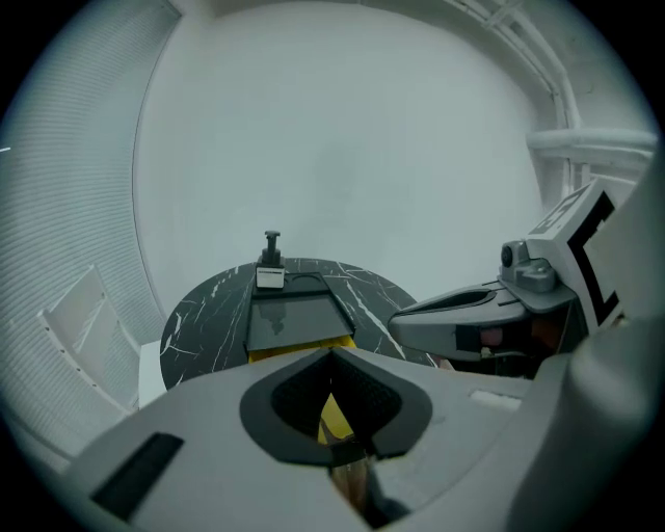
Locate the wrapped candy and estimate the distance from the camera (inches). No wrapped candy in this image
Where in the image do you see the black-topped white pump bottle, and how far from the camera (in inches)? (271,259), 14.3 inches
